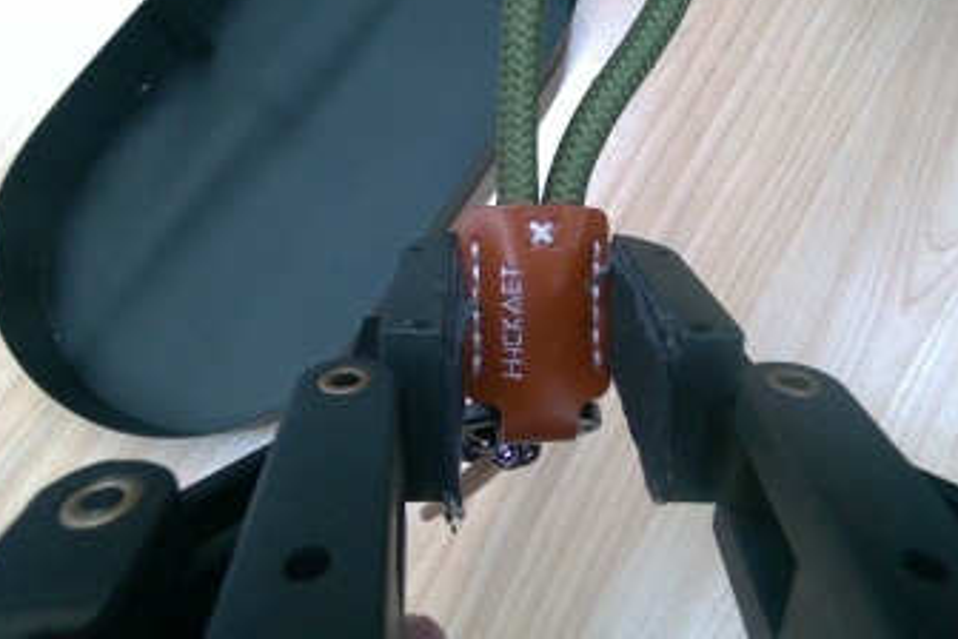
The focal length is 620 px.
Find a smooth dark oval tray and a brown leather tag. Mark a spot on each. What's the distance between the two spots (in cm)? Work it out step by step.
Smooth dark oval tray: at (229, 178), depth ≈ 27.1 cm
Brown leather tag: at (531, 246), depth ≈ 9.0 cm
Difference across the image ≈ 13.0 cm
Depth difference = 27.1 − 9.0 = 18.1 cm
Total distance = √(difference across the image² + depth difference²) = √(13.0² + 18.1²) = 22.3 cm
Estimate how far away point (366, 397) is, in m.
0.072
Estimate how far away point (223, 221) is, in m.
0.268
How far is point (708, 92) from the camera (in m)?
0.281
